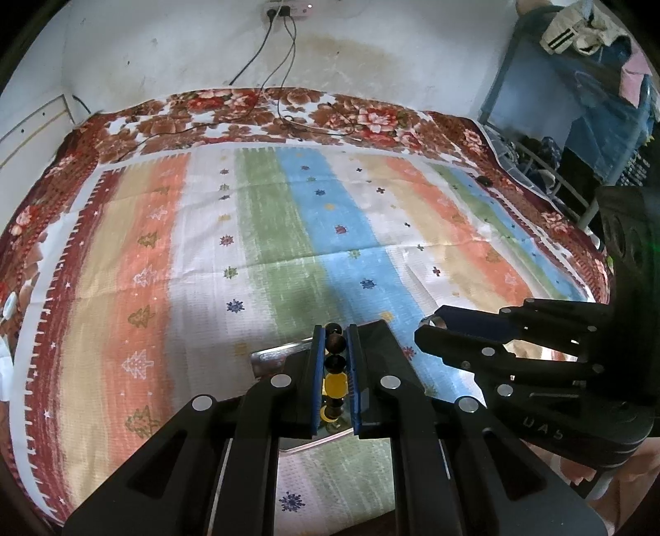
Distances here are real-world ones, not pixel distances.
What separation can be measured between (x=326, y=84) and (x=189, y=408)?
1.17 metres

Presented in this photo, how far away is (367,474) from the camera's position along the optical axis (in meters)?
0.20

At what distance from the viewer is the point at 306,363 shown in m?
0.09

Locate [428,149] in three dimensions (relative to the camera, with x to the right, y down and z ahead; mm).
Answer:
(388, -507, 910)

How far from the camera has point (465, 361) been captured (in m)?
0.11

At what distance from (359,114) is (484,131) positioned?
30.45 inches

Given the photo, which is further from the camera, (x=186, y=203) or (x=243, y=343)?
(x=186, y=203)

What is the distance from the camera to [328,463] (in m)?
0.20

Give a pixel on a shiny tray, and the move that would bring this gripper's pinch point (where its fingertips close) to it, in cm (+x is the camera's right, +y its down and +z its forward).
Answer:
(268,358), offset (-5.7, 3.9, 7.5)

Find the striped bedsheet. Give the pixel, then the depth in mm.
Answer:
(289, 231), 408 mm

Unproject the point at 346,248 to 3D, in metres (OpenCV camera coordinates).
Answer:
(0.020, -0.038, 0.410)

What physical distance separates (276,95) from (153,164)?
581mm

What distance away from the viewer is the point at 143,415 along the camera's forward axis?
0.17 meters

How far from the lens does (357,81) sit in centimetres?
88.6

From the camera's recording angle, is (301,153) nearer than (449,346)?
No

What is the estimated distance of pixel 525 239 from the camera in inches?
24.59

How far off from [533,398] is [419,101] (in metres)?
1.36

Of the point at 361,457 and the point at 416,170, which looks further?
the point at 416,170

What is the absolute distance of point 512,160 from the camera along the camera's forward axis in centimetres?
109.4
